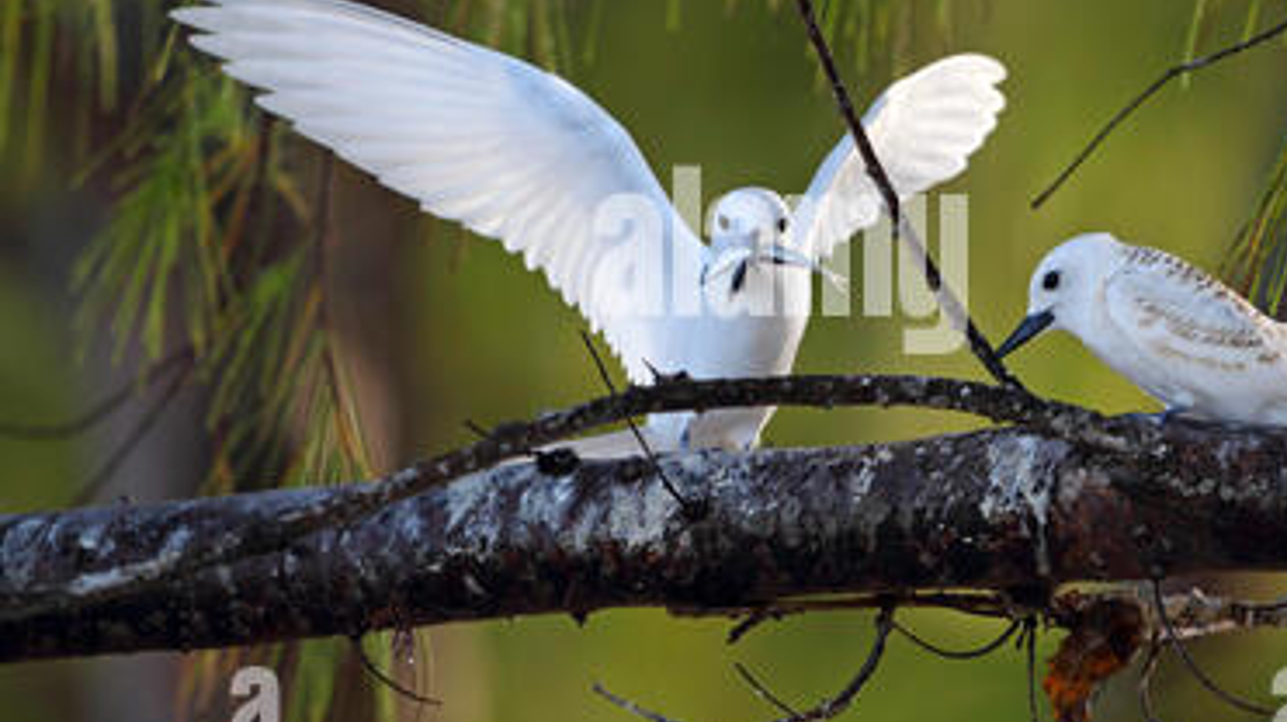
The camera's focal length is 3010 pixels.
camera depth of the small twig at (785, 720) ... 1.2 metres.
